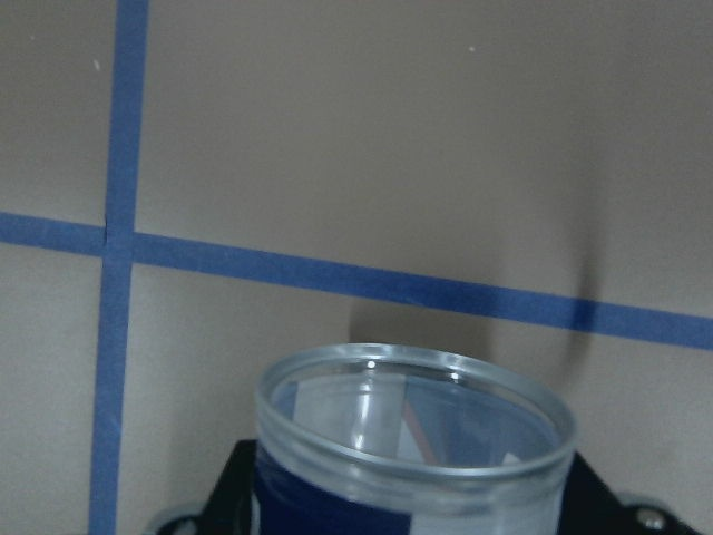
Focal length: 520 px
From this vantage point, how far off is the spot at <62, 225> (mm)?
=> Estimated at 173 millimeters.
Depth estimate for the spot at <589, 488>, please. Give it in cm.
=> Estimated at 11.7 centimeters.
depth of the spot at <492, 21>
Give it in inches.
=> 6.0 inches.
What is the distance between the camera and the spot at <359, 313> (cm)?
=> Somewhere near 16.8 centimeters.
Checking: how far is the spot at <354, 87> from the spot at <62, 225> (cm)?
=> Around 10.7 centimeters.
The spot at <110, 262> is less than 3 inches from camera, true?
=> No
